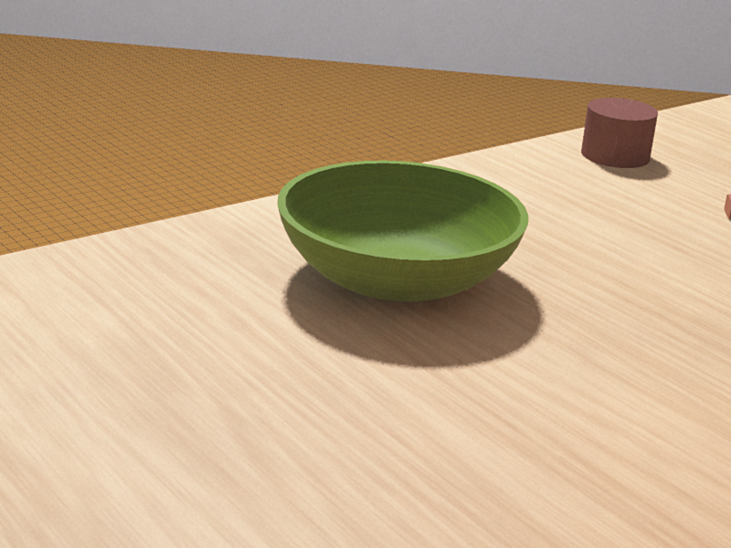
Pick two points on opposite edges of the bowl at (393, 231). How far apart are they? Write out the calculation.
True span ≈ 8.7 cm
Opposite edges: (286, 231), (524, 231)
Apparent span = 524 − 286 = 238 px
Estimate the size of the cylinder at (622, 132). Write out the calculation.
True span ≈ 3.3 cm
Opposite edges: (585, 127), (654, 138)
Apparent span = √((654 − 585)² + (138 − 127)²) = 70 px
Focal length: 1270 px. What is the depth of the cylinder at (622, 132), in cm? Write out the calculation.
Distance = focal length × true span ÷ apparent span = 1270 × 3.3 ÷ 70 = 59.9 cm
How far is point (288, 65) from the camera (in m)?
3.371
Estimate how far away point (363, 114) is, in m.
3.048
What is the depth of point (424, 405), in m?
0.409
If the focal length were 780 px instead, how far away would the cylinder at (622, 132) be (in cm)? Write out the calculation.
Distance = focal length × true span ÷ apparent span = 780 × 3.3 ÷ 70 = 36.8 cm
